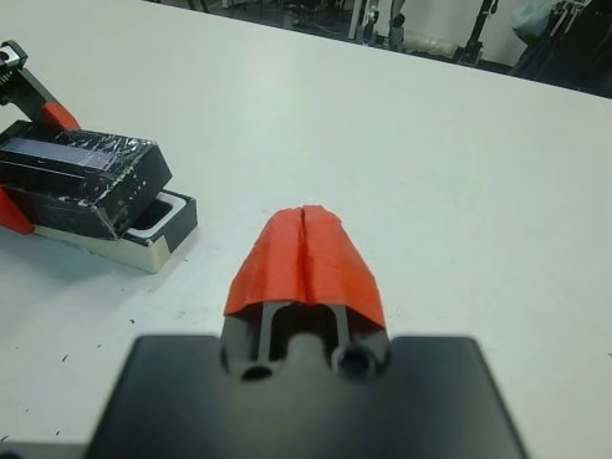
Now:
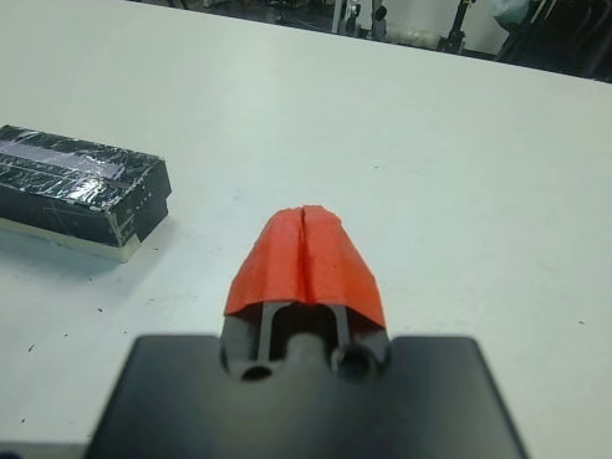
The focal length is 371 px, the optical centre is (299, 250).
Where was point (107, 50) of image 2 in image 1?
[134, 52]
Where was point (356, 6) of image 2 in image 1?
[374, 13]
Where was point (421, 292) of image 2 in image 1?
[449, 316]
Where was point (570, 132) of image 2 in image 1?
[595, 154]
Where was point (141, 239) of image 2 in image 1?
[171, 250]
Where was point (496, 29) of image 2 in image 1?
[515, 40]
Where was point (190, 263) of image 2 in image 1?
[219, 275]
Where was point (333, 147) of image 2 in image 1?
[359, 161]
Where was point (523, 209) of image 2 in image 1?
[549, 233]
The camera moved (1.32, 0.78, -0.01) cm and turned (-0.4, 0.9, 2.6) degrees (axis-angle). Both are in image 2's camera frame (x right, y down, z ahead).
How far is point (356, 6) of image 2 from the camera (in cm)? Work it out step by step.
Match in image 1: (374, 13)
Lens distortion: small
Without the rotation = (374, 13) rotated by (0.4, -0.9, -2.6) degrees = (357, 7)
Disparity in x = 357 − 356 = 1 px, too small to triangulate
Depth by eye ≈ 226.6 cm
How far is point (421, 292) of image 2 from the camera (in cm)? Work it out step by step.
Match in image 1: (449, 316)
Lens distortion: small
Without the rotation = (449, 316) rotated by (0.4, -0.9, -2.6) degrees = (445, 306)
Disparity in x = 445 − 421 = 24 px
Pixels from centre = 445 − 299 = 146 px
Depth = (focal length × move right − pixels from centre × move ahead) ÷ disparity = (371 × 1.32 − 146 × (-0.01)) ÷ 24 = (489.72 − (-1.46)) ÷ 24 = 491.18 ÷ 24 = 20.5 cm
